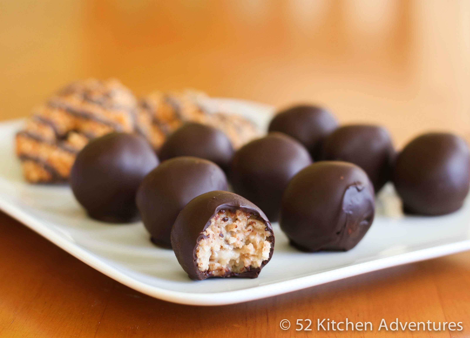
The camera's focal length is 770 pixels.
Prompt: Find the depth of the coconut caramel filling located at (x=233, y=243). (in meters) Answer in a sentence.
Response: That's 0.232m.

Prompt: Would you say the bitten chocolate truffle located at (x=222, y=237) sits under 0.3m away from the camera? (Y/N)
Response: Y

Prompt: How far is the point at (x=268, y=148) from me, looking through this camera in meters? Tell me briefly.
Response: Roughly 0.288m from the viewpoint.

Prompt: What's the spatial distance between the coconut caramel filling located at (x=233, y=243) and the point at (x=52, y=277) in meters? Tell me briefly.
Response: Best guess: 0.063m.

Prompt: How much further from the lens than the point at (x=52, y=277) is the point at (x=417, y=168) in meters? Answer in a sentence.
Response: That's about 0.042m.

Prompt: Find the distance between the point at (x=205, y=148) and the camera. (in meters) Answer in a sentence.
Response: That's 0.303m.

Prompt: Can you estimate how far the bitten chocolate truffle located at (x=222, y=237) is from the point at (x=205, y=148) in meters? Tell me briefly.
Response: Estimated: 0.078m.

